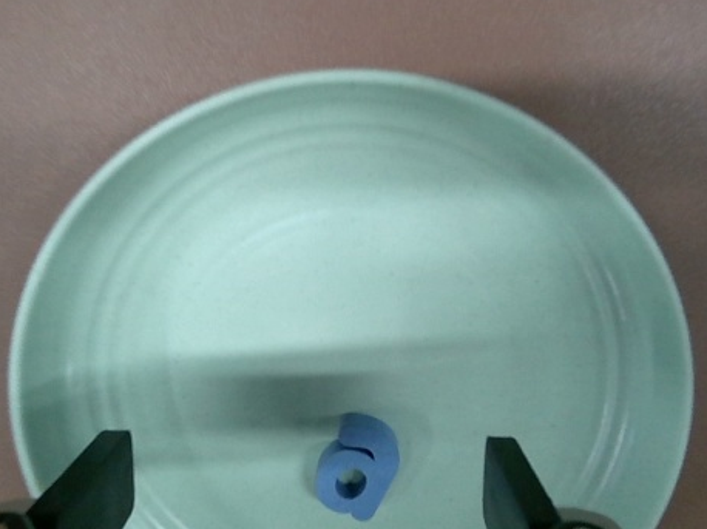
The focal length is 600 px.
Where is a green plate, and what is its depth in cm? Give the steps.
Position in the image: (158, 218)
Opposite edges: (13, 336), (687, 336)
Size in pixels = 687 - 13 = 674 px
Actual size ~ 19.1 cm
Depth = focal length * actual size / size in pixels = 600 * 19.1 / 674 = 17.0 cm
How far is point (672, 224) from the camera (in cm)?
19.0
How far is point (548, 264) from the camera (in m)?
0.185
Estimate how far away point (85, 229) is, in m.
0.169
